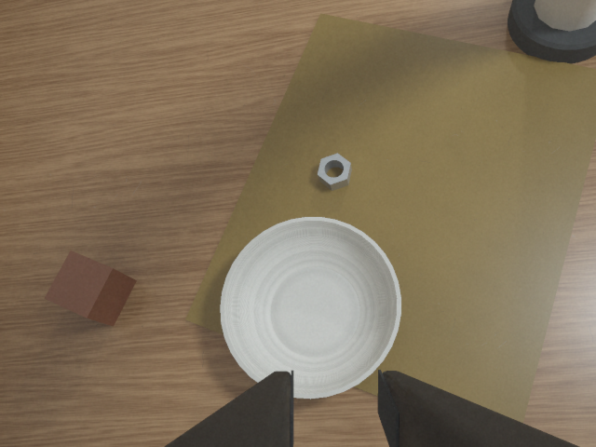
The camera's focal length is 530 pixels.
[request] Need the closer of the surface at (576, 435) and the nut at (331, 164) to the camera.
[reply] the surface at (576, 435)
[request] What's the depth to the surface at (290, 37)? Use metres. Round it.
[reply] about 0.52 m
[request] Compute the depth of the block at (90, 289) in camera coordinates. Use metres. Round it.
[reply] about 0.42 m
